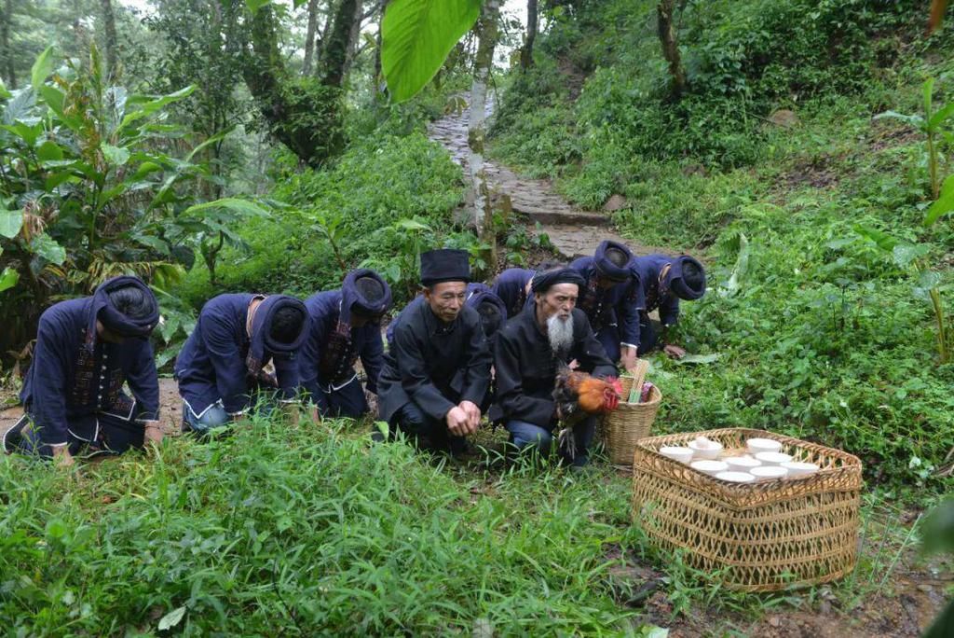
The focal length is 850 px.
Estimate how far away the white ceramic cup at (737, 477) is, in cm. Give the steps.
Opposite edges: (715, 475), (755, 478)
Actual size ≈ 16.5 cm
Size in the image = √((755 - 715)² + (478 - 475)²) = 40 px
Depth = focal length · actual size / size in the image = 850 · 16.5 / 40 = 350.6 cm
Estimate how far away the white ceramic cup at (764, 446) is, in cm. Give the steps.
Opposite edges: (746, 446), (782, 444)
Actual size ≈ 17.1 cm
Size in the image = √((782 - 746)² + (446 - 444)²) = 36 px
Depth = focal length · actual size / size in the image = 850 · 17.1 / 36 = 403.8 cm
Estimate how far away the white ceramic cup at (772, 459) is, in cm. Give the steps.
Opposite edges: (754, 457), (791, 457)
Actual size ≈ 17.0 cm
Size in the image = 791 - 754 = 37 px
Depth = focal length · actual size / size in the image = 850 · 17.0 / 37 = 390.5 cm
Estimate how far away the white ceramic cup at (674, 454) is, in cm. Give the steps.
Opposite edges: (658, 449), (692, 459)
Actual size ≈ 16.0 cm
Size in the image = √((692 - 658)² + (459 - 449)²) = 35 px
Depth = focal length · actual size / size in the image = 850 · 16.0 / 35 = 388.6 cm
